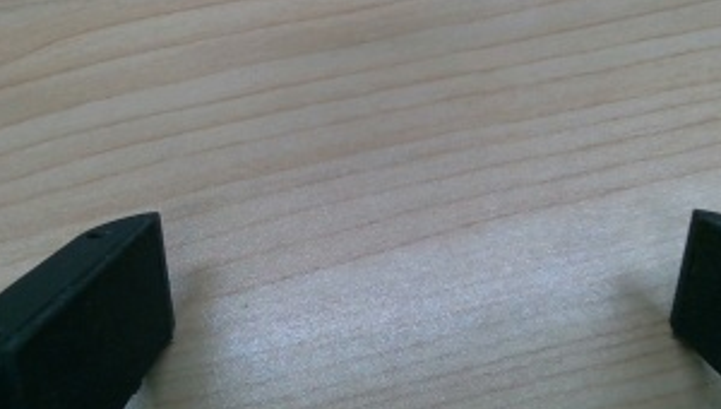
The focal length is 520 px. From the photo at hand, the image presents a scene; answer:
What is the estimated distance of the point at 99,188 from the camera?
0.087 meters

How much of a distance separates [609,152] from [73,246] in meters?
0.083

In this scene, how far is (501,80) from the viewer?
3.81 inches

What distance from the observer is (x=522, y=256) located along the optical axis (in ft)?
0.268

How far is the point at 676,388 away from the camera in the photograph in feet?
0.238

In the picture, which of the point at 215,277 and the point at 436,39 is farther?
the point at 436,39

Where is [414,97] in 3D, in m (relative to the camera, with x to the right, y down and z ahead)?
(0.010, -0.020, 0.095)

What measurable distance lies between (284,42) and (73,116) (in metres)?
0.041

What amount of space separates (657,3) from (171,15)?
0.099 metres

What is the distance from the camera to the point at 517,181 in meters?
0.087

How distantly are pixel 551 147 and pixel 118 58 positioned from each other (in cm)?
8.2

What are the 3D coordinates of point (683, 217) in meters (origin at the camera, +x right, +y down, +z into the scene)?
(0.053, 0.002, 0.084)

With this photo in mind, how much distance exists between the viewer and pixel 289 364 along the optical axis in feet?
0.245

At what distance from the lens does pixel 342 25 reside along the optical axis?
0.338 ft

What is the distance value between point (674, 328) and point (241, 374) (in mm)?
63

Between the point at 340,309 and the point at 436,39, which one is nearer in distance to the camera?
the point at 340,309

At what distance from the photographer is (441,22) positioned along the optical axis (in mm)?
103

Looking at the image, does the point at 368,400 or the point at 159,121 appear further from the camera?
the point at 159,121

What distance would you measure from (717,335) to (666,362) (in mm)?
13

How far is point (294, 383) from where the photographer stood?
73 millimetres

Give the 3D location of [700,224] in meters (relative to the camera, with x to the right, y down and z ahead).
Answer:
(0.042, 0.003, 0.064)
